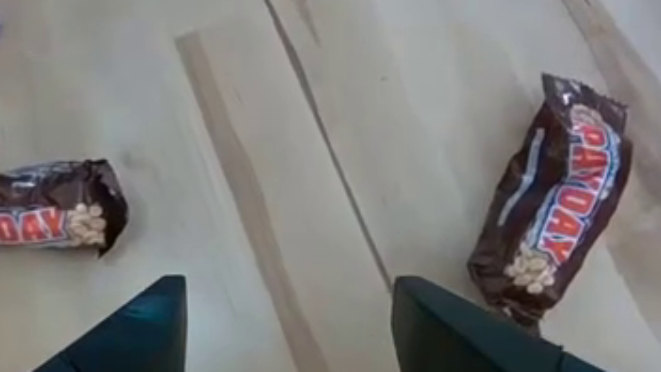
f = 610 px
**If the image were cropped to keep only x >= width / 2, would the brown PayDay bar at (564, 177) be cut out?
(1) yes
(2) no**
2

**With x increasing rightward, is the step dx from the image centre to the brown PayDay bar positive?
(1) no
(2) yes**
2

